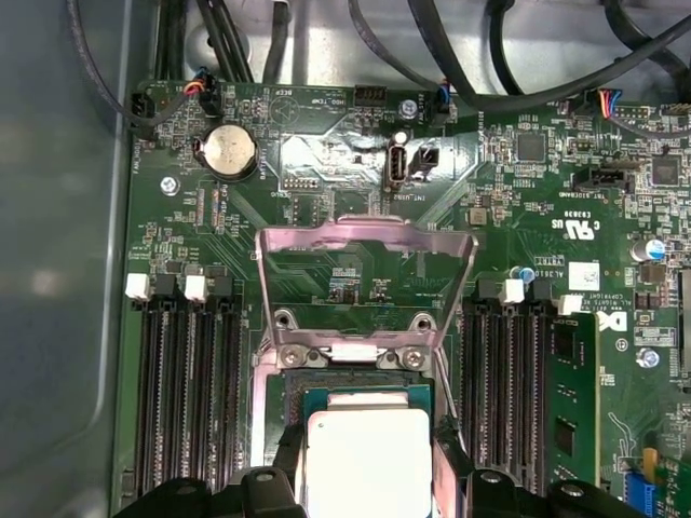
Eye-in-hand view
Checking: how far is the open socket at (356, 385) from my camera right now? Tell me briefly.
Depth: 156 millimeters.
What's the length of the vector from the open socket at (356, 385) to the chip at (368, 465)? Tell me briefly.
Just about 27 millimeters.
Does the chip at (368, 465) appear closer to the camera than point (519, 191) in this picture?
yes
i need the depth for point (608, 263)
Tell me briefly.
That's 176 millimeters.
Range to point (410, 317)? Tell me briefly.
171 millimeters, roughly.
